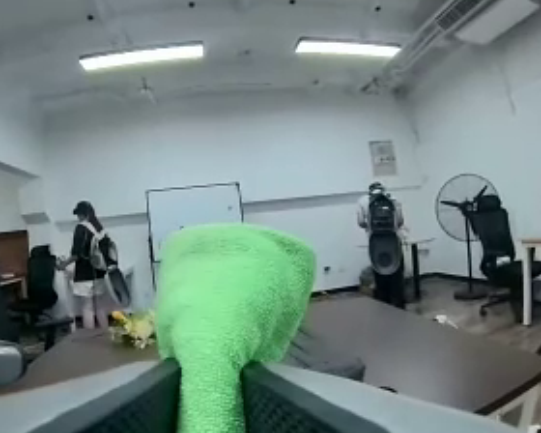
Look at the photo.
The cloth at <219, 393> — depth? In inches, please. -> I'd estimate 3.6 inches.
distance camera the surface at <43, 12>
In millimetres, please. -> Depth: 1941 millimetres.
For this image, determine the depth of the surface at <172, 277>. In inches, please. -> About 4.3 inches from the camera.
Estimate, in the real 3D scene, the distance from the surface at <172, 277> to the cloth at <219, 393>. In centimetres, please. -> roughly 4.8 centimetres
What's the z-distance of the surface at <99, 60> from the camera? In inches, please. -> Maybe 85.8 inches.
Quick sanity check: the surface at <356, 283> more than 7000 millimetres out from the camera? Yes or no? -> No
